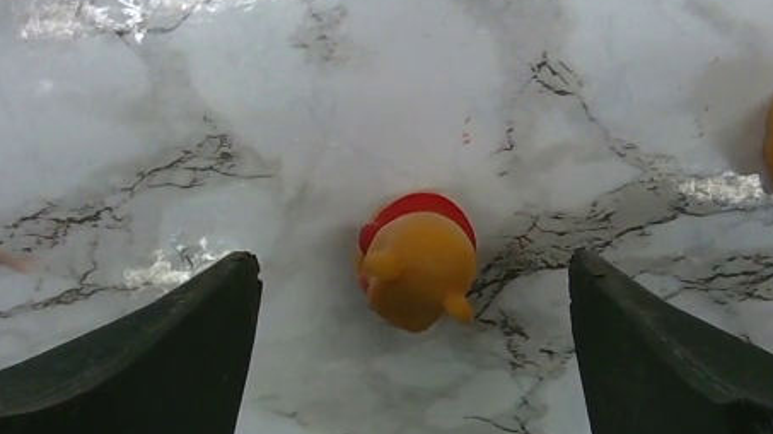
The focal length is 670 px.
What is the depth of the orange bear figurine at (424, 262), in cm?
14.2
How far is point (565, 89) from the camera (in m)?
0.175
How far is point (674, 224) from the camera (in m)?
0.182
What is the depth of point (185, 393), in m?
0.107
